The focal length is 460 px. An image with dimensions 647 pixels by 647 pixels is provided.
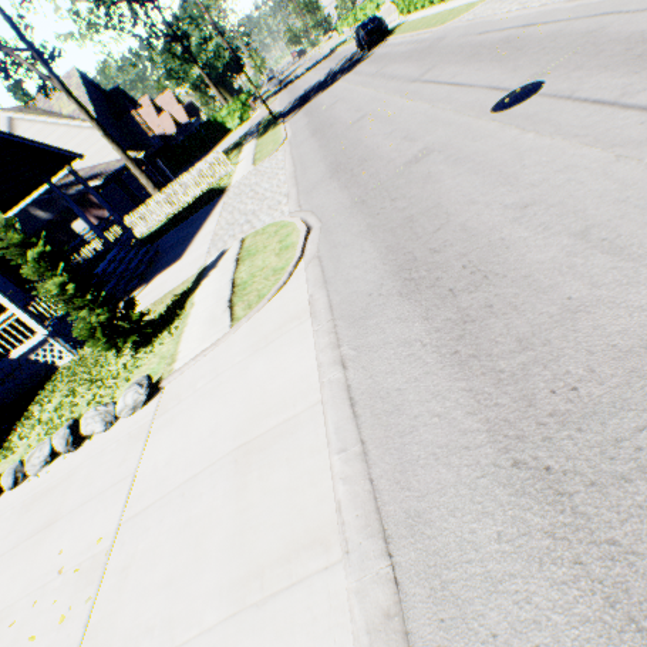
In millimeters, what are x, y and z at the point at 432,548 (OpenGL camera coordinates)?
(821, -1682, -3207)

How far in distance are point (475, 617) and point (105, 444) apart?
7.47 m

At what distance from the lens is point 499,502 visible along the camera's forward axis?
124 inches

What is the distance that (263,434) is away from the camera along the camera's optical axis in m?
5.59

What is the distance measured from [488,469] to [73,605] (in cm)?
511

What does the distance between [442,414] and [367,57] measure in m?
33.2

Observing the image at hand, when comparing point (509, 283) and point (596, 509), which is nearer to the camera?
point (596, 509)

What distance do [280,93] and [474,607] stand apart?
6132 cm

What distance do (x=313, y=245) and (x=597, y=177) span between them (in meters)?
5.62

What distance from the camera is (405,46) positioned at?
25.1 meters

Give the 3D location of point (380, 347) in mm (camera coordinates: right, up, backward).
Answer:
(719, -312, -5554)

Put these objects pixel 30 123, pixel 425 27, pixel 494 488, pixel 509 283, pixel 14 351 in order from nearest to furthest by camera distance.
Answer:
pixel 494 488
pixel 509 283
pixel 14 351
pixel 425 27
pixel 30 123

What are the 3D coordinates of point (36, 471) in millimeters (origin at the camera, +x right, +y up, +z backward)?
(-5493, -2899, -9209)

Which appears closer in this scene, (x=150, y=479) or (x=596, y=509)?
(x=596, y=509)

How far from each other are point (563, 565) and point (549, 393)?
1.43 m

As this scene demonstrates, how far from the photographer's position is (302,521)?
13.6 feet

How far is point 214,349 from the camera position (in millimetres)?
8633

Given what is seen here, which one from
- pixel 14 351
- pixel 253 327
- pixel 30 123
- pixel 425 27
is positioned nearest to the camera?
pixel 253 327

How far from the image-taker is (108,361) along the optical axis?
488 inches

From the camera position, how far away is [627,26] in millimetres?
8833

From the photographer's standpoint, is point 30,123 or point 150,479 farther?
point 30,123

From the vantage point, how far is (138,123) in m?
47.6

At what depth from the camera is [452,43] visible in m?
17.8
